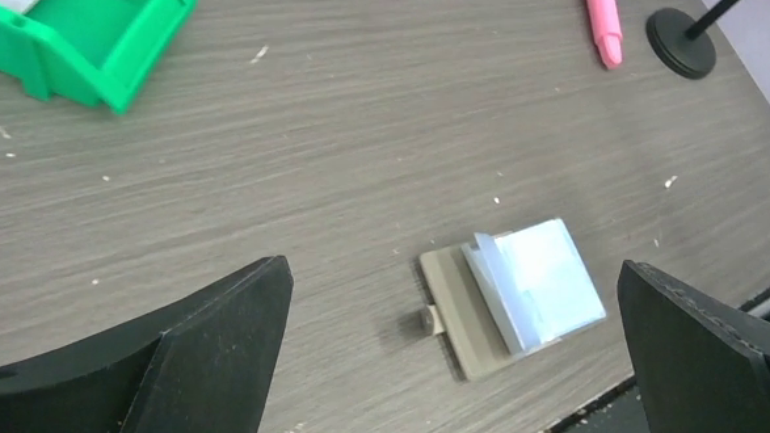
tcp to the bright green plastic bin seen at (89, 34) along the approach axis, how far
Options: 49.9 cm | 88.4 cm | 15.9 cm | 28.2 cm
28.2 cm
gripper has to go left to reach the bright green plastic bin?
Options: No | Yes
Yes
